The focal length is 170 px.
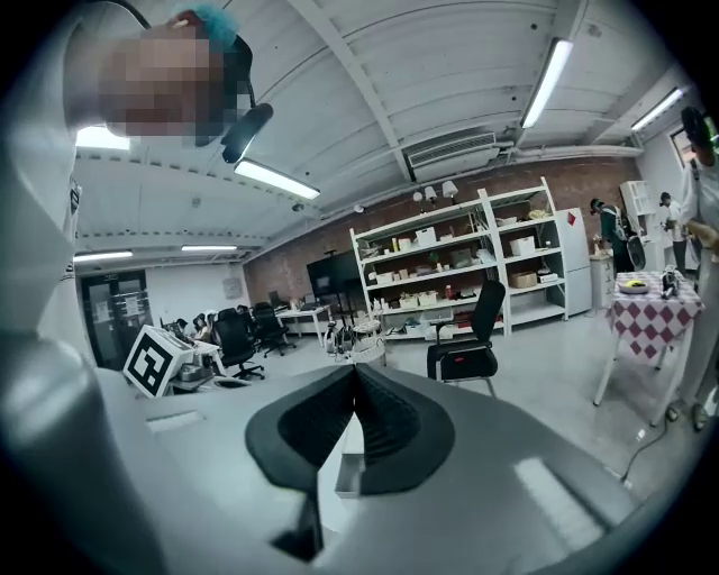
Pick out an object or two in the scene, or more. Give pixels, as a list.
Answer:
- box (348, 477)

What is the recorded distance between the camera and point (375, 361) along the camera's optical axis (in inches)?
72.17

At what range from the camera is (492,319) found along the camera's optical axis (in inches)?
35.54

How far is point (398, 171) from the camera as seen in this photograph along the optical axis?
8.756ft

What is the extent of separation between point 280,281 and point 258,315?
118.5cm

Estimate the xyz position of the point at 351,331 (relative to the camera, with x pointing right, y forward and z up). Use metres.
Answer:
(-0.081, 2.817, -0.867)

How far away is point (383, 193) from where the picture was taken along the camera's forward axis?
2.91 meters

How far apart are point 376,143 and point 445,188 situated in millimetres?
1141

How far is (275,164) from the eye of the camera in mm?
1863

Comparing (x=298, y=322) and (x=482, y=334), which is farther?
(x=298, y=322)

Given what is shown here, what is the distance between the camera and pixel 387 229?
2.54 meters

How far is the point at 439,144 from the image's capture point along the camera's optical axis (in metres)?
1.79

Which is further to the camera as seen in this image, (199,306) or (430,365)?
(199,306)

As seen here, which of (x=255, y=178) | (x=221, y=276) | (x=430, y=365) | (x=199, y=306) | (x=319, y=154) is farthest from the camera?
(x=221, y=276)

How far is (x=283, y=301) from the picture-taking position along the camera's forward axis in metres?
4.47

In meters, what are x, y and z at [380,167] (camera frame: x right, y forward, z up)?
(0.409, 2.492, 1.893)

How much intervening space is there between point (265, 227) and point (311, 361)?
3217mm

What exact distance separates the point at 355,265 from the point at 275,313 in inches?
96.85
